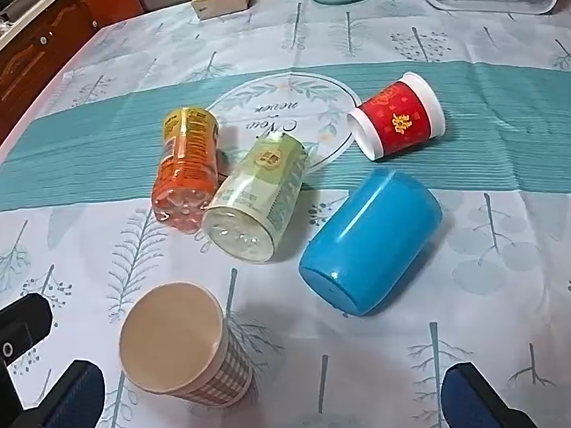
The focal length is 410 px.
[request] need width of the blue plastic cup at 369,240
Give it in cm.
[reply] 7.1 centimeters.
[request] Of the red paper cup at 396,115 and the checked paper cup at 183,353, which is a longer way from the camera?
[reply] The red paper cup.
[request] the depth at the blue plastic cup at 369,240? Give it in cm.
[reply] 28.1 centimeters.
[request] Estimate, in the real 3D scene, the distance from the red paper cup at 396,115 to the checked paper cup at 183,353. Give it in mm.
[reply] 281 millimeters.
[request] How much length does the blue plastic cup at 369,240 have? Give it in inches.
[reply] 4.5 inches.
